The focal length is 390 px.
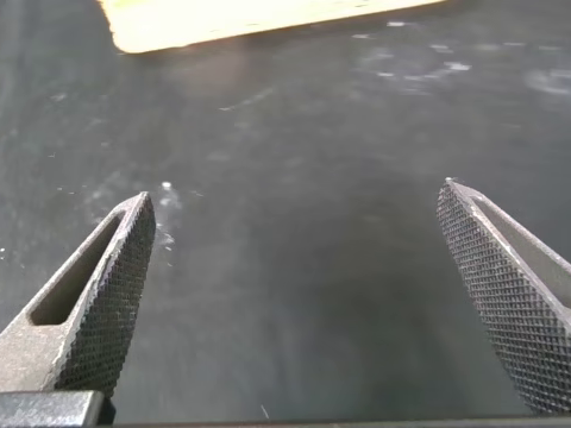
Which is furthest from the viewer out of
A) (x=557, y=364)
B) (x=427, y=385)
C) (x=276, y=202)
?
(x=276, y=202)

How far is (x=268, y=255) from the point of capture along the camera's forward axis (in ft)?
1.019

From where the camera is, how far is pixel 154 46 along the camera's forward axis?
16.50 inches

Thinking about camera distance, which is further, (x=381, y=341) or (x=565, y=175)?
(x=565, y=175)

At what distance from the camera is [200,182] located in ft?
1.122

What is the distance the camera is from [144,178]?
0.344m

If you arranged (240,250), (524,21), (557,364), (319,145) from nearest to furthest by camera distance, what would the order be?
(557,364)
(240,250)
(319,145)
(524,21)

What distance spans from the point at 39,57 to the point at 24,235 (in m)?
0.231

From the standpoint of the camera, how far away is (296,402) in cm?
26.3

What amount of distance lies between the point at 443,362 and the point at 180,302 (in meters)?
0.196

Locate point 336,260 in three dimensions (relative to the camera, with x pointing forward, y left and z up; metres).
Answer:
(0.309, -0.040, -0.037)

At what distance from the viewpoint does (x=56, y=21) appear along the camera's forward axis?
17.87 inches

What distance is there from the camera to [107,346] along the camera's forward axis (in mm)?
88

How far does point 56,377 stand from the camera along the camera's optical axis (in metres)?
0.067

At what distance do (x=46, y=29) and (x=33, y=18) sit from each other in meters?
0.032

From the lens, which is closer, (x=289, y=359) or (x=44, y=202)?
(x=289, y=359)

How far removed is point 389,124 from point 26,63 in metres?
0.405

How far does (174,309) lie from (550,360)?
25.5cm

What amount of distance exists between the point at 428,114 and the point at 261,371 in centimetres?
27.9

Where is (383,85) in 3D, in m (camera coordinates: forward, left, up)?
(0.393, -0.099, 0.131)

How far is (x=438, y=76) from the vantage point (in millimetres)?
397

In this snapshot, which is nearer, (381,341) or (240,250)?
(381,341)

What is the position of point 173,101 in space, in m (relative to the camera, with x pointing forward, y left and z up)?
(0.387, 0.115, 0.115)
